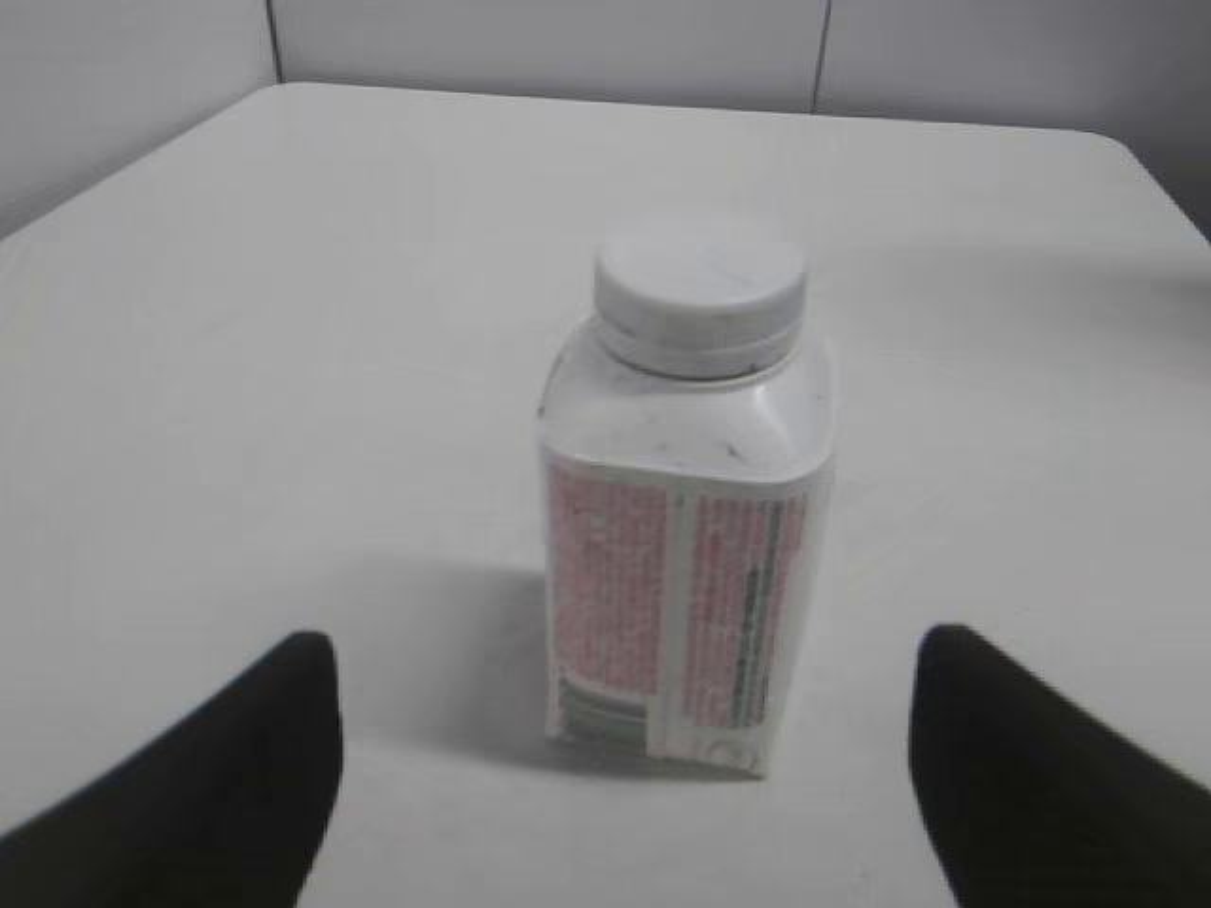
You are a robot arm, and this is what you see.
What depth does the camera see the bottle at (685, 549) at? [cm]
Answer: 17.3 centimeters
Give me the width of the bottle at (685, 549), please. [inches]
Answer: 2.1 inches
